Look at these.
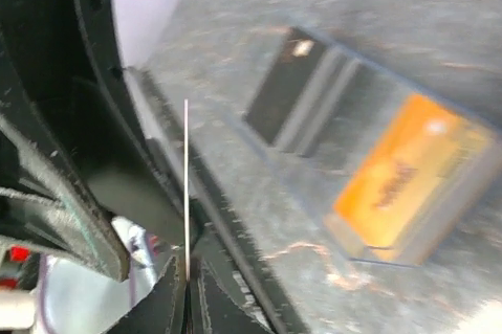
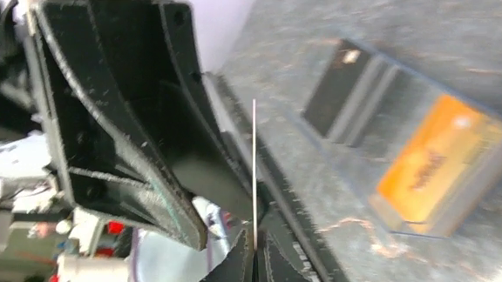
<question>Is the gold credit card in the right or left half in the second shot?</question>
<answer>right</answer>
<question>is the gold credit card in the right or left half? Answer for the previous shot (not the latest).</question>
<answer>right</answer>
